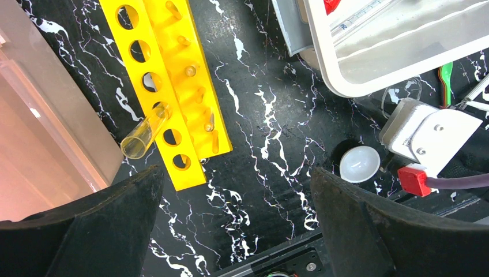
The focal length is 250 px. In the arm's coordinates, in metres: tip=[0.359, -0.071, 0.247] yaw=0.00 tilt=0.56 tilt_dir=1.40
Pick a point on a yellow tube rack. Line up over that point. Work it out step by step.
Yellow tube rack: pixel (164, 31)
Spot straight below the gripper: (221, 102)
Offset right in the picture ≈ -0.070 m
Offset up in the picture ≈ 0.094 m
Picture right, in the arm's axes = (cos(yaw), sin(yaw)) = (cos(0.00), sin(0.00)) = (1.000, 0.000)
Picture up, in the arm's axes = (-sin(yaw), cos(yaw)) = (0.000, 1.000)
Move = offset right · picture right + offset up · picture up = -0.070 · (1.000, 0.000) + 0.094 · (0.000, 1.000) = (-0.070, 0.094) m
New position = tip + move = (0.359, -0.071) + (-0.070, 0.094) = (0.289, 0.023) m
Length of the move = √((-0.070)² + 0.094²) = 0.117 m
Already lined up (within 0.02 m)? 0.117 ≥ 0.02, so no
